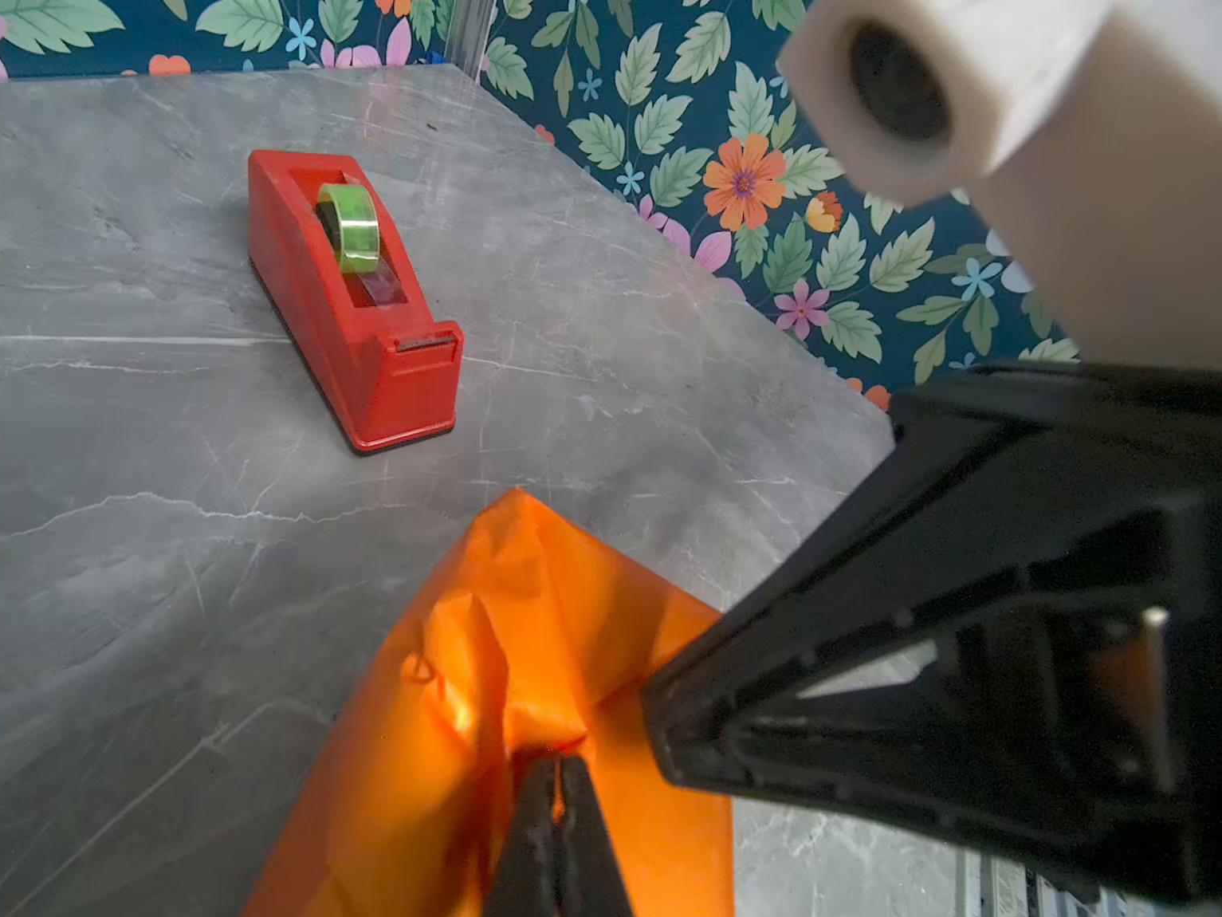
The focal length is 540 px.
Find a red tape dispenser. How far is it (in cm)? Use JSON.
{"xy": [328, 253], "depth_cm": 26.5}
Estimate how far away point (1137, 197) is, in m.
0.068
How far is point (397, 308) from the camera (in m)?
0.279
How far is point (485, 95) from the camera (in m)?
0.621
